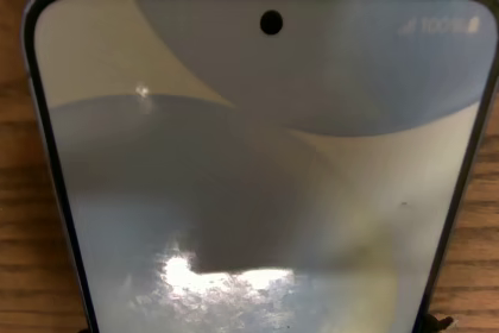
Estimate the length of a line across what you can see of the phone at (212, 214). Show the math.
Actual size ≈ 7.8 cm
Edge pixels: (62, 214), (454, 214)
Apparent size = 454 - 62 = 392 px
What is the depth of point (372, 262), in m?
0.080
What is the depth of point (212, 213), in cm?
7.5
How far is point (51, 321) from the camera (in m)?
0.104
